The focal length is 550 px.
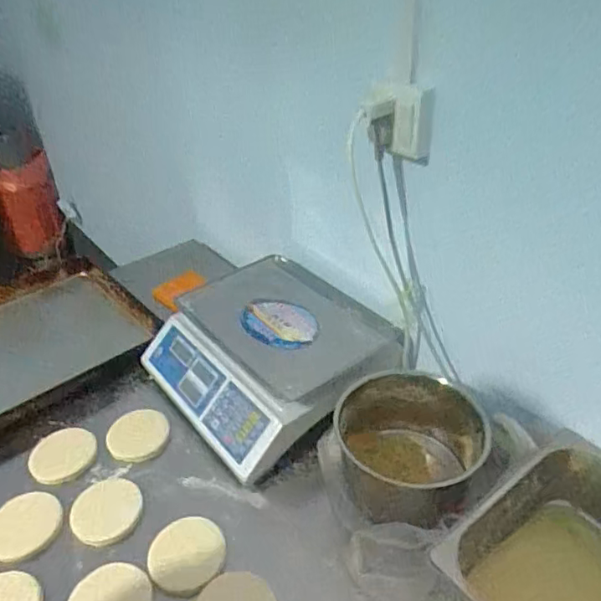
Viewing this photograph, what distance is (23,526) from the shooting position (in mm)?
747

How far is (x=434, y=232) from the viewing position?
2.817 feet

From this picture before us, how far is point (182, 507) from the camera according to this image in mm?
764

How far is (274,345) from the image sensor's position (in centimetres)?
88.3

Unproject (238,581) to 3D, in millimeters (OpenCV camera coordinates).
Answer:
(-76, 342, 666)

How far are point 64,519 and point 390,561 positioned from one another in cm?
44.8

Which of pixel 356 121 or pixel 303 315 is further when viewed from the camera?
pixel 303 315

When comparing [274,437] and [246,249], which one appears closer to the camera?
[274,437]

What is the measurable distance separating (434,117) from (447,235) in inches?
9.59

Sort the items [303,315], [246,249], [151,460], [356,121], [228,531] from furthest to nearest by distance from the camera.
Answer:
[246,249]
[303,315]
[151,460]
[228,531]
[356,121]

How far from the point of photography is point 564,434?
0.68m

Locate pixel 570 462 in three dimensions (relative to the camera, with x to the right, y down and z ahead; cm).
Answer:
(33.3, 20.0, 67.4)

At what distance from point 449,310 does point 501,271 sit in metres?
0.10

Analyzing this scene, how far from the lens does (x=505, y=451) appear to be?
2.282ft

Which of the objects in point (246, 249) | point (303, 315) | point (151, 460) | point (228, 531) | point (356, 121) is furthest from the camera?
point (246, 249)

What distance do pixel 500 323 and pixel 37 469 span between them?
0.74 m

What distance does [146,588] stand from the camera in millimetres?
656

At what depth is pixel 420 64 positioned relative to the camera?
542 mm

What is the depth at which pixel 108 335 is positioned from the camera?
45.18 inches

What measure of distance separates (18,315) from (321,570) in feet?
2.84

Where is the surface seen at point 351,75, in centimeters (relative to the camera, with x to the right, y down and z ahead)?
(4.7, -20.6, 50.3)

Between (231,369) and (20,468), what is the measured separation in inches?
13.96

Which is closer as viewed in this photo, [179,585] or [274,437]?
[179,585]
